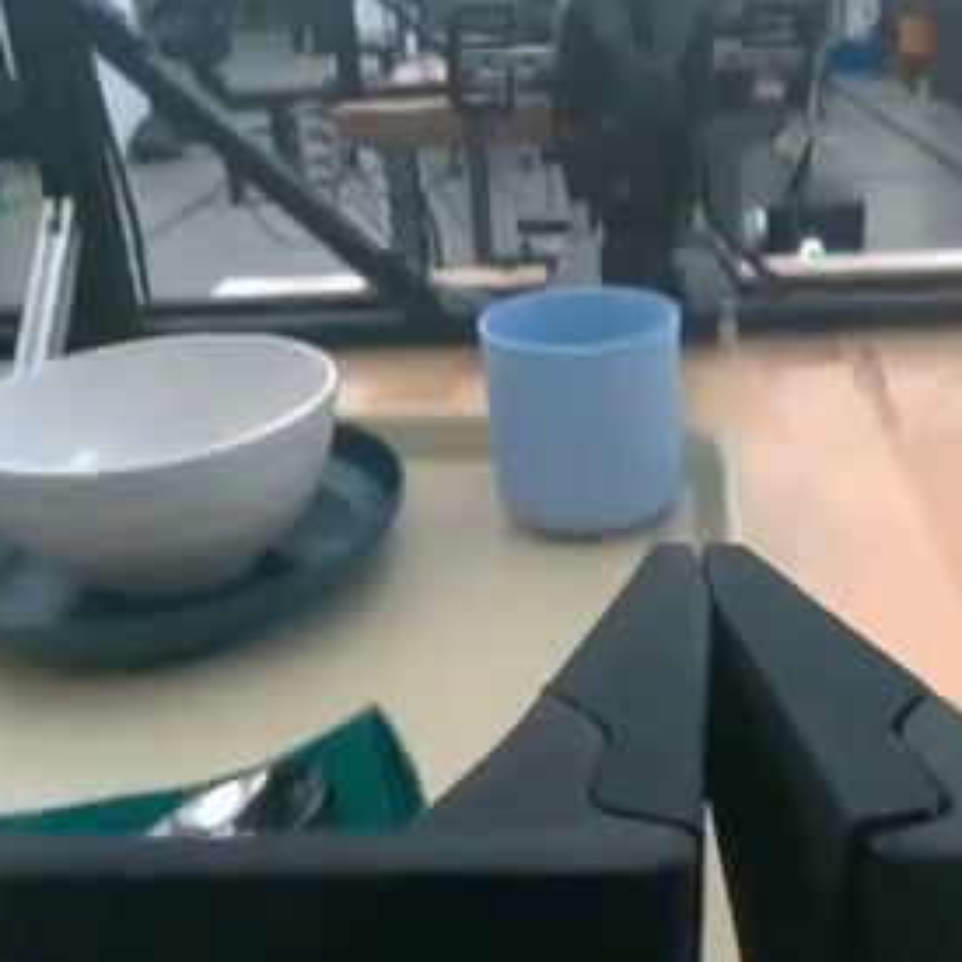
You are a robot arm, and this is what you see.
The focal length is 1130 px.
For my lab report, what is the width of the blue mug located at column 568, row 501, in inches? About 3.1 in, judging by the image.
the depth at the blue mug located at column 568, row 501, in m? Approximately 0.480 m.
